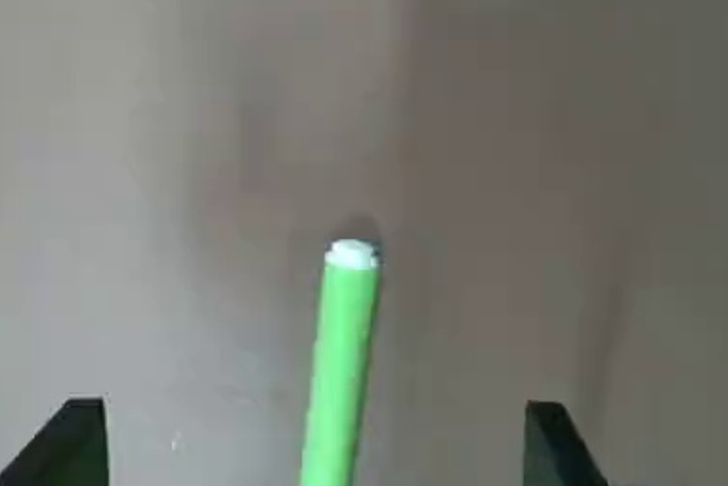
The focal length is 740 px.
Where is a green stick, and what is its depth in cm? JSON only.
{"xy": [337, 410], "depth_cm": 20.0}
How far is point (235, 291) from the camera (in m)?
0.20
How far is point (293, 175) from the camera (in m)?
0.19
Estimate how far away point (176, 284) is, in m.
0.20
